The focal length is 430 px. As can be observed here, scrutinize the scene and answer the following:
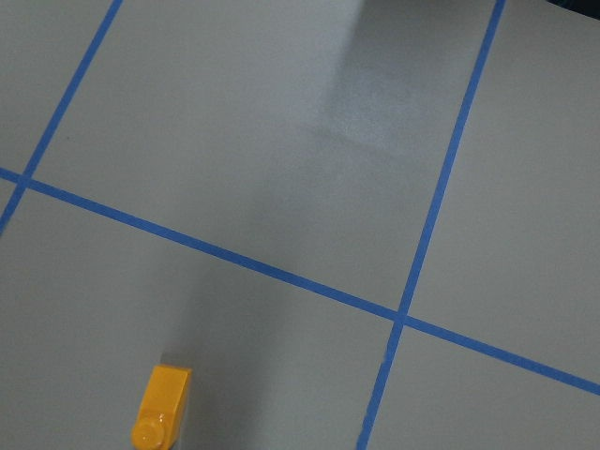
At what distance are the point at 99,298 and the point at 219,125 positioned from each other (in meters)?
0.211

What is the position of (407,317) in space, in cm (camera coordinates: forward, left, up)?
(43.0, -10.5, -9.3)

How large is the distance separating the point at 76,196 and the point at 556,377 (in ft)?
1.673

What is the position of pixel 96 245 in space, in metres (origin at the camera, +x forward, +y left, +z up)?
(0.427, 0.202, -0.021)

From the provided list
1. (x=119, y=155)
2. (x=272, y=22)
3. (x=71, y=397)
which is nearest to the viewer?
(x=71, y=397)

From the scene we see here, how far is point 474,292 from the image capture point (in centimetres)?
43.8

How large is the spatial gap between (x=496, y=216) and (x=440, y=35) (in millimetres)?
215

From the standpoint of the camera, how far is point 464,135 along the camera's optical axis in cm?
47.0

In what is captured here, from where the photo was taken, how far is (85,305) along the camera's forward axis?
1.365 ft

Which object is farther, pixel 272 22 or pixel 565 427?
pixel 272 22

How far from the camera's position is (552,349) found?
0.432 m

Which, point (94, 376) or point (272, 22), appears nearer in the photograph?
point (94, 376)

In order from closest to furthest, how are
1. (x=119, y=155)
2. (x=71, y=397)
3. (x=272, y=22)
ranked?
(x=71, y=397) < (x=119, y=155) < (x=272, y=22)

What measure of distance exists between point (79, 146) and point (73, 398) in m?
0.246

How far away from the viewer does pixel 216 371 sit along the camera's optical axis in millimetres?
411

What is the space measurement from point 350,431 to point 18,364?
0.316 m

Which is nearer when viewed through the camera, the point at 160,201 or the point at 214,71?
the point at 160,201

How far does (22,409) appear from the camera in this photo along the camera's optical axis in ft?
1.298

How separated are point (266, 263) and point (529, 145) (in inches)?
12.26

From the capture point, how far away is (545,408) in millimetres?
420

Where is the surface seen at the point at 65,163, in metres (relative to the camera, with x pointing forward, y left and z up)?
(0.441, 0.240, 0.061)

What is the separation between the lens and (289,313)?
1.393 feet

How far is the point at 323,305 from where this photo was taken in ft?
1.404
